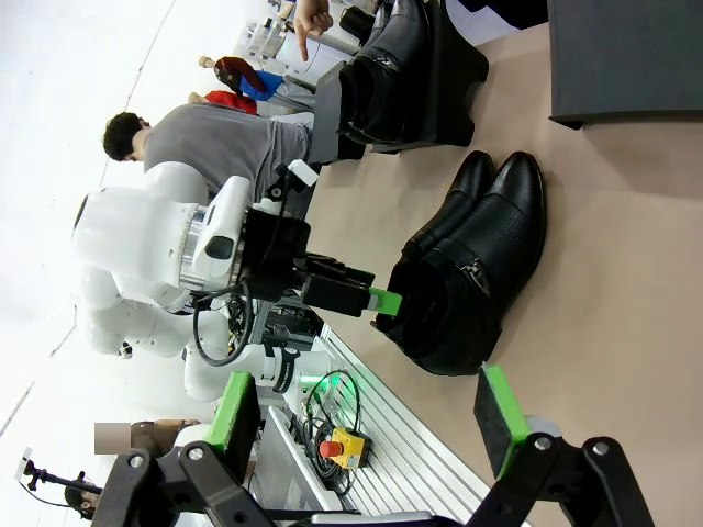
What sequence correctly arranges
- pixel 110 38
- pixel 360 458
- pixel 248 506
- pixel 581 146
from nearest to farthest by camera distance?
pixel 248 506, pixel 581 146, pixel 360 458, pixel 110 38

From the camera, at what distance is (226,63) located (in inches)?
97.76

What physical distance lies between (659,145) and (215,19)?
135.87 inches

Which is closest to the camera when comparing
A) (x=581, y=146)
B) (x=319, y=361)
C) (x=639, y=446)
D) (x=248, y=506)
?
(x=248, y=506)

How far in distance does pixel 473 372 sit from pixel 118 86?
11.097 feet

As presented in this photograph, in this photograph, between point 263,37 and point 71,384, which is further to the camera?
point 263,37

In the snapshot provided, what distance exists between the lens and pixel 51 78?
2319 mm

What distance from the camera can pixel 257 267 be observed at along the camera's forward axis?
377 mm

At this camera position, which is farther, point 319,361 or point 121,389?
point 121,389

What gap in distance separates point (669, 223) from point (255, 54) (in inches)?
133.22

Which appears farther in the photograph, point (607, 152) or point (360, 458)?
point (360, 458)

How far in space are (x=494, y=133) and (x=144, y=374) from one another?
128.00 inches

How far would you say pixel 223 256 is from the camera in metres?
0.335

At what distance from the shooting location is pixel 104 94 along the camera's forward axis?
2.569 meters

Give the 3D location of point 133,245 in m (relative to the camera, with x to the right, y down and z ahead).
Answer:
(-0.206, -0.024, 0.336)

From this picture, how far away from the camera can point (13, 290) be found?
8.706 ft

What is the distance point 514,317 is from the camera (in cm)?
41.7

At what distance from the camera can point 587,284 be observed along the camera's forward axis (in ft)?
1.119

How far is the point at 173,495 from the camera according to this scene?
0.088 meters

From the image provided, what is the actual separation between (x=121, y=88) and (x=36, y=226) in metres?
1.375

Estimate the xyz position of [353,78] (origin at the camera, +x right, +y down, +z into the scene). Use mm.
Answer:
(1, -297, 565)

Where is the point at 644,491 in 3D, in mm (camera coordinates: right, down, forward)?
(240, 181, 225)

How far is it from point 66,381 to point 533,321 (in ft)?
11.357
